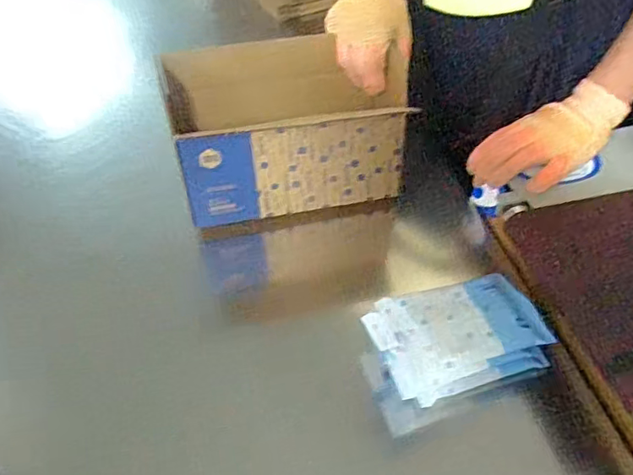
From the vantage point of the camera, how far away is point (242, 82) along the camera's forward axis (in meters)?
0.609

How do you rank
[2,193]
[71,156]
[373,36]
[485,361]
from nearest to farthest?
[485,361] → [373,36] → [2,193] → [71,156]

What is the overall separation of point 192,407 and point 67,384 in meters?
0.379

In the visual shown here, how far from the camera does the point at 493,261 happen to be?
648mm

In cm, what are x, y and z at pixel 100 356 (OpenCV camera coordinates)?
(-60.6, 33.4, 152.1)

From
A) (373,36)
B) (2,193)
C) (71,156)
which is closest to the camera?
(373,36)

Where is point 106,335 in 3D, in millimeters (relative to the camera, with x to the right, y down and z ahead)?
(-589, 274, 1520)

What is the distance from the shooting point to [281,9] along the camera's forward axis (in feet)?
3.153

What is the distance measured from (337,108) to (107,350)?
1.186 metres

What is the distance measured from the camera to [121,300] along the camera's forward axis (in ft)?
4.996

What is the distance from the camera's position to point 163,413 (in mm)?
1444

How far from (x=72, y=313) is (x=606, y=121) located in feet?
4.485

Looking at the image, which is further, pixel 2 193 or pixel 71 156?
pixel 71 156

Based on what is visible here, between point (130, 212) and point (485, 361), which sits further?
point (130, 212)

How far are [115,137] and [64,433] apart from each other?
2.744ft

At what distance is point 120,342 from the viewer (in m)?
1.541

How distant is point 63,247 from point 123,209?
194 millimetres

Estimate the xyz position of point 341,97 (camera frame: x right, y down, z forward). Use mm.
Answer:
(28, -159, 616)

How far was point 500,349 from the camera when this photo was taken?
18.04 inches

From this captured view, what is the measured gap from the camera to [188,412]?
1.414m

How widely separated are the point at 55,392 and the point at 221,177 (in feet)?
3.901

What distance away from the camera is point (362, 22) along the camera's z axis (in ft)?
1.908

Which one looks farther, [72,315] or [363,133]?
[72,315]
